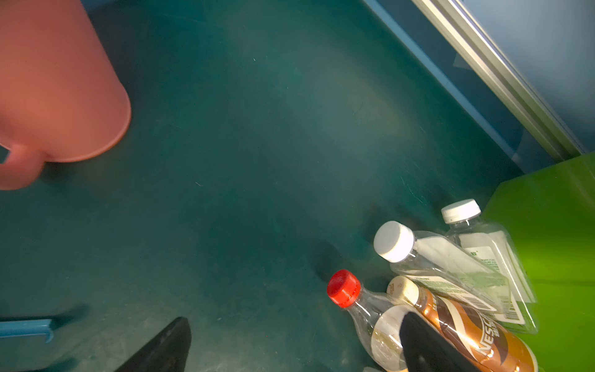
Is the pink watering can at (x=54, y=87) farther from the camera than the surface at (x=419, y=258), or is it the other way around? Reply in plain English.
The more distant is the surface at (x=419, y=258).
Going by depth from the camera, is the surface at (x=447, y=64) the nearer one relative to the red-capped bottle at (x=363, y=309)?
Nope.
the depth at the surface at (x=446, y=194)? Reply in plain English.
The camera is 329 mm from the surface at (x=446, y=194).
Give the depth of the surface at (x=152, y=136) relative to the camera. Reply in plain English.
Depth: 196 mm.
